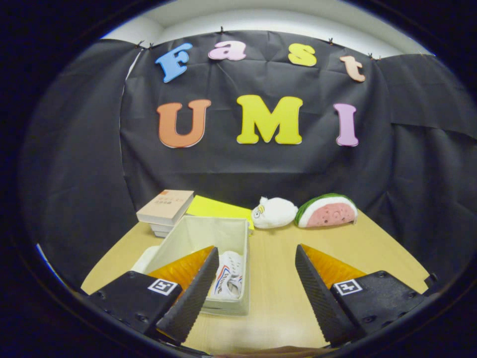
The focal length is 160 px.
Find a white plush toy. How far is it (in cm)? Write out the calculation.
Location: (275, 212)
Opposite edges: (252, 212), (296, 213)
Size in pixels = √((296 - 252)² + (213 - 212)²) = 44 px
Physical size ≈ 17.9 cm
Distance = focal length · physical size / size in pixels = 160 · 17.9 / 44 = 65.1 cm
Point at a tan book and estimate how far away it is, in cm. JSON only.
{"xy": [162, 212], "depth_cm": 48.7}
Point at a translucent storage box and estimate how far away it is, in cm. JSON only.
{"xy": [200, 231], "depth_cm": 42.6}
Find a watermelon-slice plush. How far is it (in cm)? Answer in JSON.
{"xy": [328, 210], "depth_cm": 60.9}
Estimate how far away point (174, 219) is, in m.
0.478
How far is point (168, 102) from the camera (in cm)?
66.4
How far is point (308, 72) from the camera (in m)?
0.673
